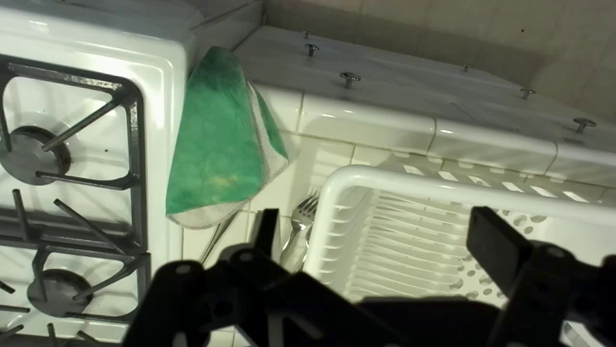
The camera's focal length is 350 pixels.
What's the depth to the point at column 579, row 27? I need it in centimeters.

121.1 cm.

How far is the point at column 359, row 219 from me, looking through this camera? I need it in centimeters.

Somewhere near 38.4 cm.

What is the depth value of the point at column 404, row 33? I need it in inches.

The point at column 404, row 33 sits about 47.0 in away.

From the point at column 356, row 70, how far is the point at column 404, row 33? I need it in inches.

Somewhere around 26.4 in.

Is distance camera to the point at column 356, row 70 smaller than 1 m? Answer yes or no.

Yes

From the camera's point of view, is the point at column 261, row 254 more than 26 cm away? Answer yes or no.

No

